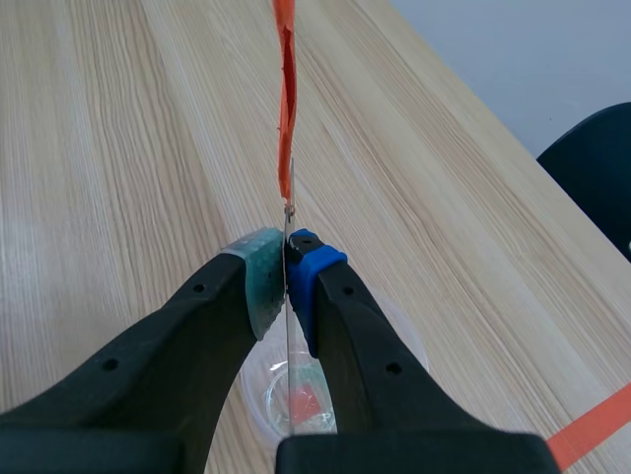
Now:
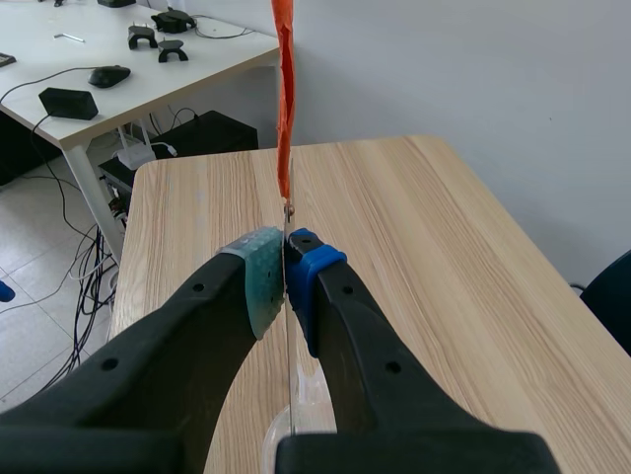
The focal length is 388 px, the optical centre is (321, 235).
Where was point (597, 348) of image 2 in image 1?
[567, 216]
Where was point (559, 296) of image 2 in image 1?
[525, 167]
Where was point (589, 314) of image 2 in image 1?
[554, 184]
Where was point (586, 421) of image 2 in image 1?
[569, 287]
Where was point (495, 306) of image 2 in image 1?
[467, 176]
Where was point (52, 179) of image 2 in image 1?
out of view
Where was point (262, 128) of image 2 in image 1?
out of view
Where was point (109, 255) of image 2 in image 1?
out of view
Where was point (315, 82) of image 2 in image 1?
out of view
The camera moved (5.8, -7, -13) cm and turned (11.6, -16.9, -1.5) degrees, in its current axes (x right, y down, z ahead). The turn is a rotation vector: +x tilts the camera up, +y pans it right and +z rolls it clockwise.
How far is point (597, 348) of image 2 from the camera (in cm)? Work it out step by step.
In image 1: (567, 216)
Lens distortion: small
Corrected for the turn = (567, 216) rotated by (-11.6, 16.9, 1.5) degrees = (777, 312)
Parallax in x = 777 - 597 = 180 px
Pixels from centre = 777 - 321 = 456 px
Depth = (focal length · move right - pixels from centre · move ahead) / parallax = (388 · 5.8 - 456 · (-13)) / 180 = (2250.4 - (-5928)) / 180 = 8178.4 / 180 = 45.4 cm
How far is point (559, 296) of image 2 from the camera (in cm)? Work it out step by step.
In image 1: (525, 167)
Lens distortion: small
Corrected for the turn = (525, 167) rotated by (-11.6, 16.9, 1.5) degrees = (700, 248)
Parallax in x = 700 - 559 = 141 px
Pixels from centre = 700 - 321 = 379 px
Depth = (focal length · move right - pixels from centre · move ahead) / parallax = (388 · 5.8 - 379 · (-13)) / 141 = (2250.4 - (-4927)) / 141 = 7177.4 / 141 = 50.9 cm
